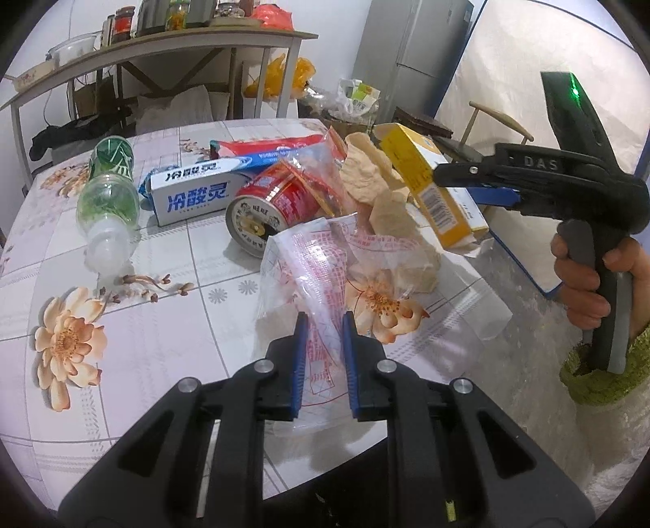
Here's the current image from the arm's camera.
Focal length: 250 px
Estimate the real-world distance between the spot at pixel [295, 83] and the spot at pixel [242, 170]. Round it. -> 163 centimeters.
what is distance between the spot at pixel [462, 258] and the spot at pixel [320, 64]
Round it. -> 214 centimeters.
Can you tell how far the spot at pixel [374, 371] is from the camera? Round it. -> 8 centimeters.
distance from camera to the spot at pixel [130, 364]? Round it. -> 12 centimeters.
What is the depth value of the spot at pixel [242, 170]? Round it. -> 23 centimeters.
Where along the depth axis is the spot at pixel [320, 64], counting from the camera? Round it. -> 164 centimeters.
